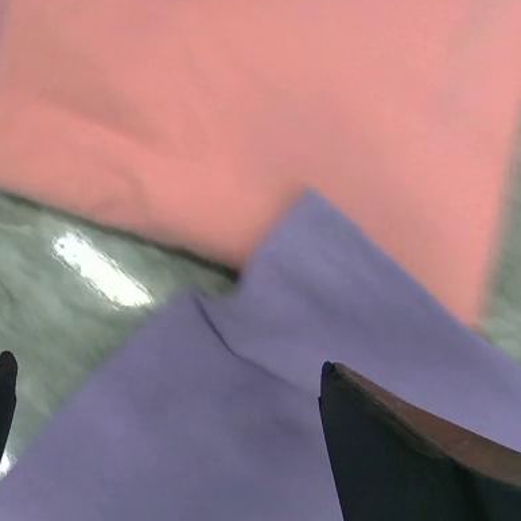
The lavender cloth at (172, 501) sits 5.9 inches from the gripper's fingertips.
